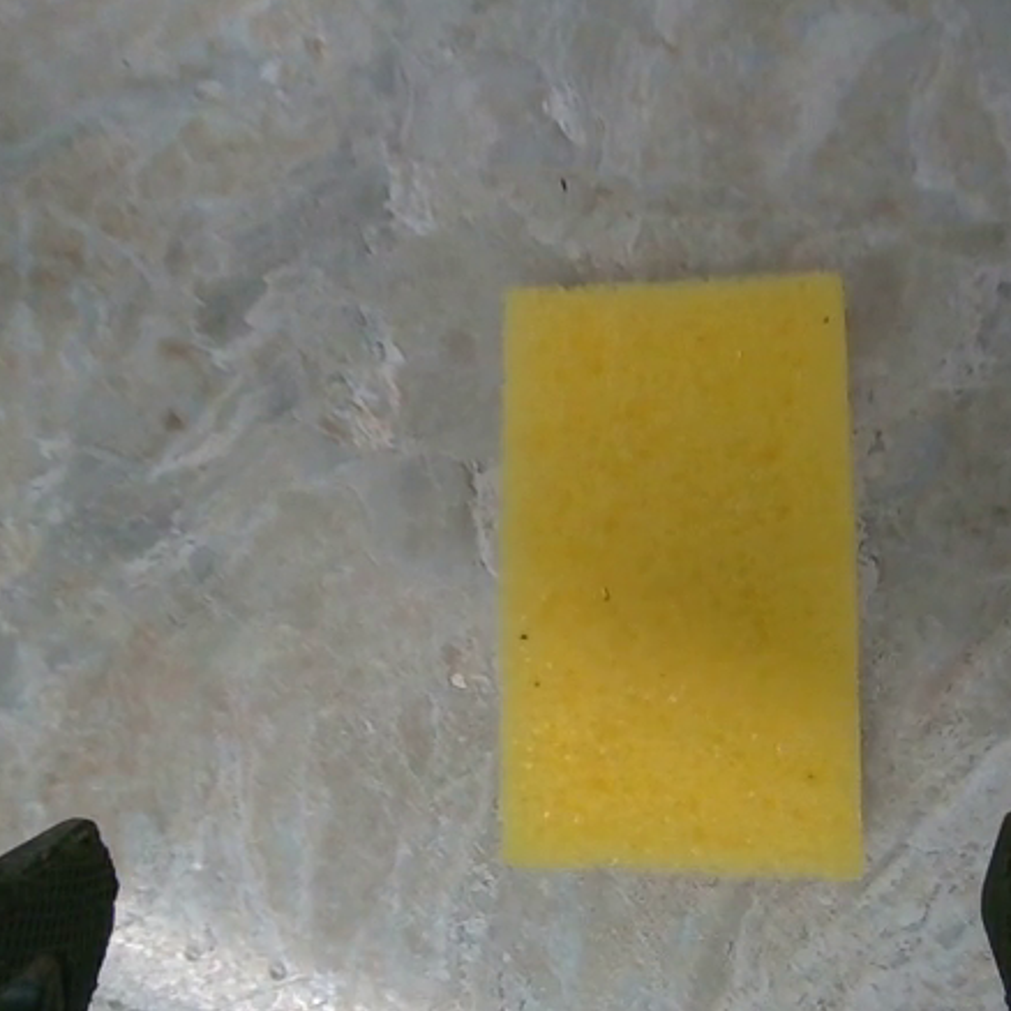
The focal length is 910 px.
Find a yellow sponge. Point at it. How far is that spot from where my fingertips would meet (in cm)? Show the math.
Where the fingertips would meet: at (549, 866), depth: about 9.5 cm
Yellow sponge: at (684, 719), depth: about 16.9 cm
Forward = object depth - fingertip depth = 16.9 - 9.5 = 7.4 cm
Right of the fingertips: about 2.7 cm
Down from the fingertips: about -0.1 cm
Straight-line distance = sqrt(forward^2 + right^2 + down^2) = sqrt(7.4^2 + 2.7^2 + (-0.1)^2) = 7.9 cm
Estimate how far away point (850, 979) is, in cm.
18.0
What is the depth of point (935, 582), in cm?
18.4
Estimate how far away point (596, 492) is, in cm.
17.5
